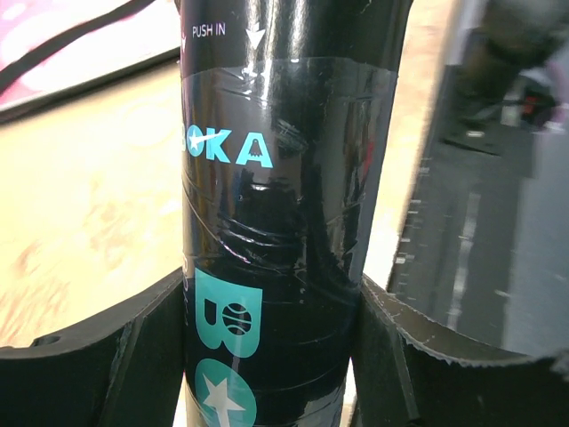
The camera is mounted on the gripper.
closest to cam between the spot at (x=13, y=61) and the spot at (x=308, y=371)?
the spot at (x=308, y=371)
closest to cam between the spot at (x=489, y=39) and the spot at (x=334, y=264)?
the spot at (x=334, y=264)
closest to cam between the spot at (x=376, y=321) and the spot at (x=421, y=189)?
the spot at (x=376, y=321)
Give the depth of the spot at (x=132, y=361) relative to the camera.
about 0.084m
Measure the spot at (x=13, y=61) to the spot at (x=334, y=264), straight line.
about 0.492m
